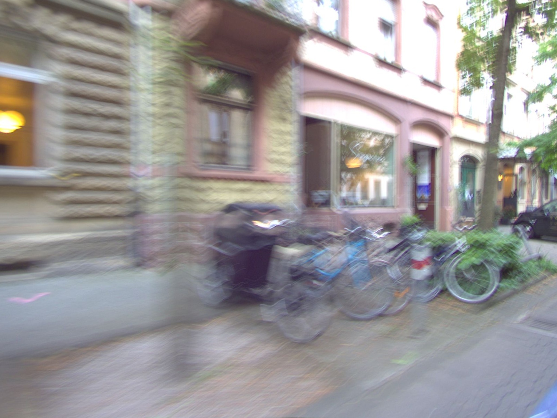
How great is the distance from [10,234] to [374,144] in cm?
1053

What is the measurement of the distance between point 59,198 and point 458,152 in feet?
44.6

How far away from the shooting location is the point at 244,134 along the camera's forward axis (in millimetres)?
8062

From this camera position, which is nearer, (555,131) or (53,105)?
(53,105)

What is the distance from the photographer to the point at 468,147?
45.7 feet

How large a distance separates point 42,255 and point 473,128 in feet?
49.9

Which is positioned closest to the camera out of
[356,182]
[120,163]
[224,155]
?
[120,163]

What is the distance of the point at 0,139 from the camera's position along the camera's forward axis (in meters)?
10.2

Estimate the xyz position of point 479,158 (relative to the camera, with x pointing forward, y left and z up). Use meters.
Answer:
(14.87, -8.91, 2.15)

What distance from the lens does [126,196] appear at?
19.7ft

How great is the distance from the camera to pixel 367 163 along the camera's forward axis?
41.2 ft

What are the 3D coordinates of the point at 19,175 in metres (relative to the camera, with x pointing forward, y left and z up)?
(5.32, 3.83, 0.48)

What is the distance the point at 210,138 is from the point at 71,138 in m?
8.01

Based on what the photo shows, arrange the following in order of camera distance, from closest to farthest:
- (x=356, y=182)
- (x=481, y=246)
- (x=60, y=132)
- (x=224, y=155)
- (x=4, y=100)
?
(x=481, y=246), (x=60, y=132), (x=224, y=155), (x=4, y=100), (x=356, y=182)

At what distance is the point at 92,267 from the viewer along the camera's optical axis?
5.63 meters

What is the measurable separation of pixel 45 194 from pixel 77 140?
92 cm

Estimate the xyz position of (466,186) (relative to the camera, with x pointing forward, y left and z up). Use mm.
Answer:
(15244, -8512, 970)

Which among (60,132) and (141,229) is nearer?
(60,132)

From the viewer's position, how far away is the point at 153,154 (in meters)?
6.19

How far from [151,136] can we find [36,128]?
6.54 feet

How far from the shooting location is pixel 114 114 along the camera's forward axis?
228 inches

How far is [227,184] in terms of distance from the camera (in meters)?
7.11

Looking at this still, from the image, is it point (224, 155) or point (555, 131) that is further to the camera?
point (555, 131)
